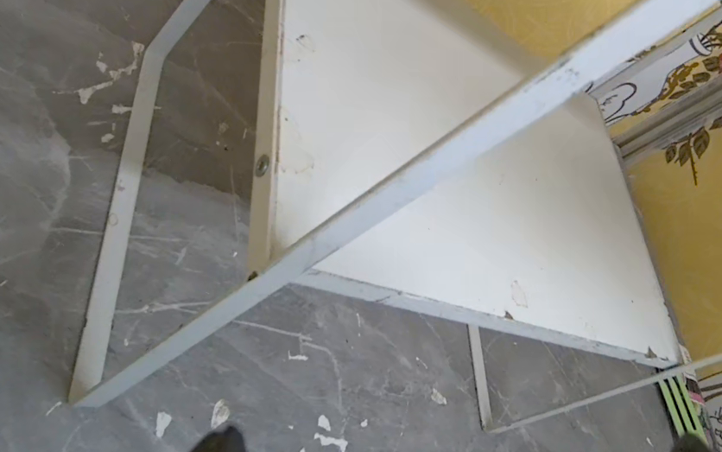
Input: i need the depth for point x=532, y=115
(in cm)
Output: 12.0 cm, roughly.
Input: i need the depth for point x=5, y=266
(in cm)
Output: 29.6 cm, roughly.
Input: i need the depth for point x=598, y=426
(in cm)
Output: 55.3 cm, roughly.
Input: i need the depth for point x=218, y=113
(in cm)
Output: 40.6 cm, roughly.
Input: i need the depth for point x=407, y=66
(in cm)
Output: 27.6 cm, roughly.
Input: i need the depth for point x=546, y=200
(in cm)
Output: 31.7 cm, roughly.
